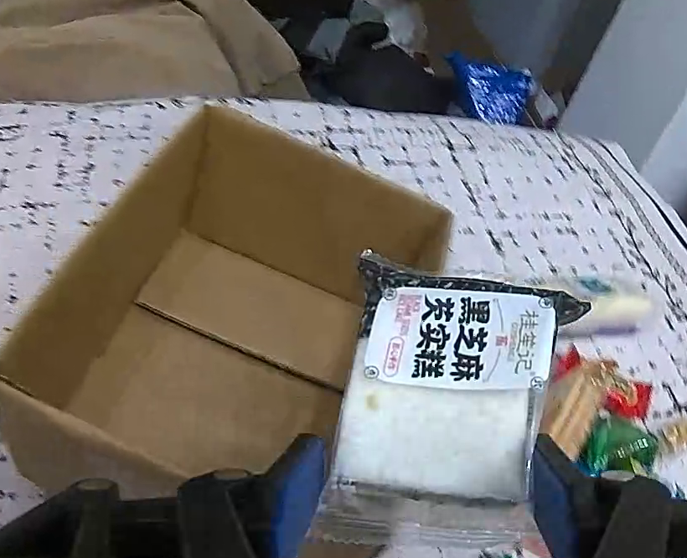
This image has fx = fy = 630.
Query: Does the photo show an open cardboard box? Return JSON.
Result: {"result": true}
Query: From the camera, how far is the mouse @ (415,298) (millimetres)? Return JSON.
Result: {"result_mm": null}
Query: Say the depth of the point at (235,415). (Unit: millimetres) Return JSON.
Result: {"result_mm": 320}
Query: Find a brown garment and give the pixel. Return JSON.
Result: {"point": [95, 23]}
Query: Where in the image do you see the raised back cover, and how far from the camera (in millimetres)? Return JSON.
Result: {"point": null, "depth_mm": null}
